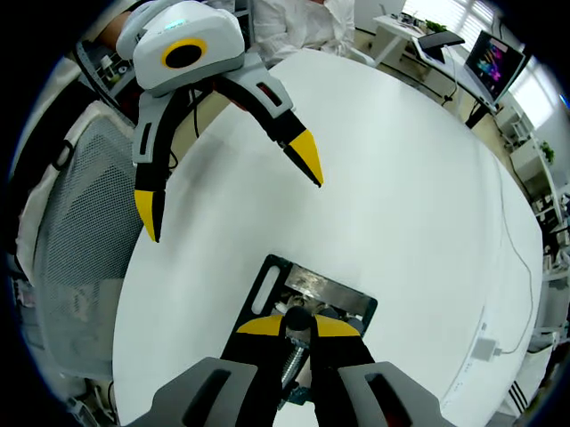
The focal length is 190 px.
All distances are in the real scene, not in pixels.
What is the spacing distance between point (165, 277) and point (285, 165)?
0.211m

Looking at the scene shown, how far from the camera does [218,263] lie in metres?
0.199

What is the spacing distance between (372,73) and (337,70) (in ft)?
0.320

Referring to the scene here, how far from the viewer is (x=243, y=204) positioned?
0.217 metres

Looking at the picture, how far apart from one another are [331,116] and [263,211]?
0.614 feet

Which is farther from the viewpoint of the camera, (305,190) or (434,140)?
(434,140)

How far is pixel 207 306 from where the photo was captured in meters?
0.185

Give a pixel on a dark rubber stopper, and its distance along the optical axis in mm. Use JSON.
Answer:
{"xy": [298, 317], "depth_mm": 121}

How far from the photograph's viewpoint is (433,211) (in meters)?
0.226

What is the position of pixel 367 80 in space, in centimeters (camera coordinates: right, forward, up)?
(16.1, 30.1, 31.9)

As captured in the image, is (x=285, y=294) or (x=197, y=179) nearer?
(x=285, y=294)

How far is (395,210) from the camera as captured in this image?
22.3cm

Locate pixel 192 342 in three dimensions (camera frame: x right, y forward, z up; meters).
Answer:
(-0.122, 0.172, -0.142)

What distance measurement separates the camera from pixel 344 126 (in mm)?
255

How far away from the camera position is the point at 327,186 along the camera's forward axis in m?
0.227

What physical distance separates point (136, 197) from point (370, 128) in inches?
12.53

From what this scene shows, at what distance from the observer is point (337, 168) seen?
23.4cm

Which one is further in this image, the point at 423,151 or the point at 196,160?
the point at 423,151
